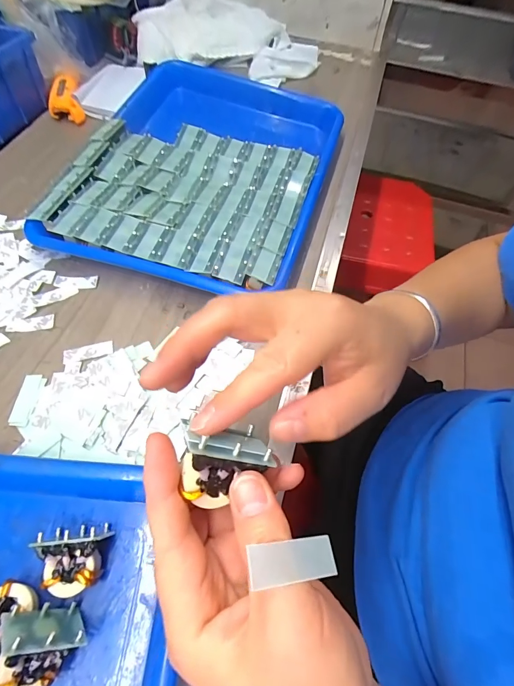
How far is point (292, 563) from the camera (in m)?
0.125
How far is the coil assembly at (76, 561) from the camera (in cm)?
20.2
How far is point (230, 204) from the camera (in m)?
0.350
